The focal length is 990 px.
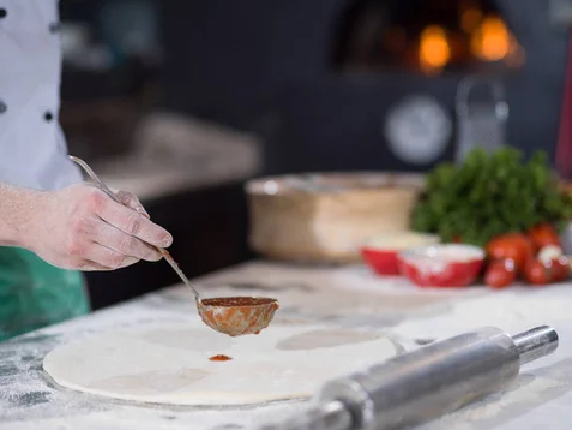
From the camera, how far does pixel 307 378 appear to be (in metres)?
1.20

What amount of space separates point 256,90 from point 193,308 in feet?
10.4

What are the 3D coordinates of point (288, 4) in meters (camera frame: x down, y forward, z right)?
(-0.99, 4.66, 0.01)

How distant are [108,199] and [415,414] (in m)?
0.48

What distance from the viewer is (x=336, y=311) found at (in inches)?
65.7

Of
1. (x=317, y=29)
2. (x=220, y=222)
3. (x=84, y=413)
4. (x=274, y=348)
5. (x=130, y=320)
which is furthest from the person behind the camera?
(x=317, y=29)

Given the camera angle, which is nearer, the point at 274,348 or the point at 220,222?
the point at 274,348

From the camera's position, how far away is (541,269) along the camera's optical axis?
1879mm

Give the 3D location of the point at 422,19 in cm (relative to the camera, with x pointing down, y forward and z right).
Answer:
(-91, 463, 64)

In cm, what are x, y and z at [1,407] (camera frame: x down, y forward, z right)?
(22, 114, -32)

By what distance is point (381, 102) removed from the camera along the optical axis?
14.7ft

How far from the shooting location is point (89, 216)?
4.07 ft

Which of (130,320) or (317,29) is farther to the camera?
(317,29)

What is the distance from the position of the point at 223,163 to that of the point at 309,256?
2.65m

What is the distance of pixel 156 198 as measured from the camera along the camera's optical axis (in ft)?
11.4

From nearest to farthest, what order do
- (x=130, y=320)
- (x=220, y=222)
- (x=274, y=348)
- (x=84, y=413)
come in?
1. (x=84, y=413)
2. (x=274, y=348)
3. (x=130, y=320)
4. (x=220, y=222)

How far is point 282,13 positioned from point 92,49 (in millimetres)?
1121

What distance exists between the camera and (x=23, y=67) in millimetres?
1742

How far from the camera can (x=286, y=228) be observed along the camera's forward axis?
2.10 meters

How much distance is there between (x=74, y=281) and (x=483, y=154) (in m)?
0.85

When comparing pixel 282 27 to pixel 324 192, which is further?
pixel 282 27

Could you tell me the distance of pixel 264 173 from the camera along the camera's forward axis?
4745 mm

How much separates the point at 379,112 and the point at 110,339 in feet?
10.5
